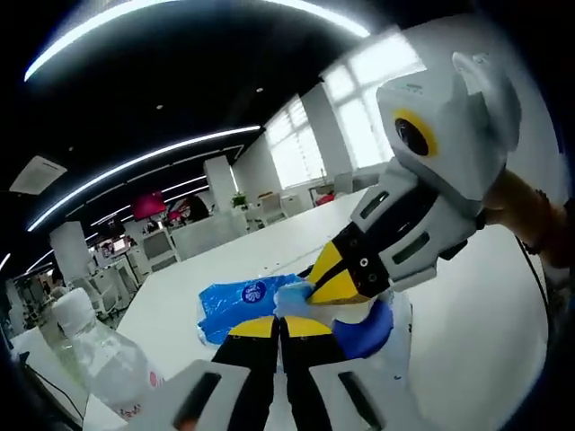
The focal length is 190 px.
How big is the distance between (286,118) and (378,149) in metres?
2.35

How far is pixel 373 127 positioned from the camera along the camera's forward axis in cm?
220.0

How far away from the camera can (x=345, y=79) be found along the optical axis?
215.0 cm

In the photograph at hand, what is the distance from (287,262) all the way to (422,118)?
0.47m

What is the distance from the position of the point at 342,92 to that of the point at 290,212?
7.877 ft

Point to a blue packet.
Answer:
(236, 304)

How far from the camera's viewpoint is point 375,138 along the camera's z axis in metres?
2.25

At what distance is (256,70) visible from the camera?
2170mm

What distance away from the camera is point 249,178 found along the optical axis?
5.81 m

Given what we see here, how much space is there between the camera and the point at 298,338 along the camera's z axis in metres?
0.07

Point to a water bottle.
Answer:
(112, 369)

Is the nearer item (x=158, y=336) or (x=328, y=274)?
(x=328, y=274)

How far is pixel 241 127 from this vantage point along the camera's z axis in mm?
4032

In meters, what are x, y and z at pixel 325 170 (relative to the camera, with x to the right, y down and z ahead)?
(0.791, -1.098, 3.389)

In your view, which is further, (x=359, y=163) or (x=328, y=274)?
(x=359, y=163)

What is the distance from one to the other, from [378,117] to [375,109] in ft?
0.42

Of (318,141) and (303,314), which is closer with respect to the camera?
(303,314)

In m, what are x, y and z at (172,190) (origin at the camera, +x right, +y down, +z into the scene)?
(-3.395, -1.161, 5.026)

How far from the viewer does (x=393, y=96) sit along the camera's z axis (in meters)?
0.06

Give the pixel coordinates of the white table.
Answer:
[485, 314]
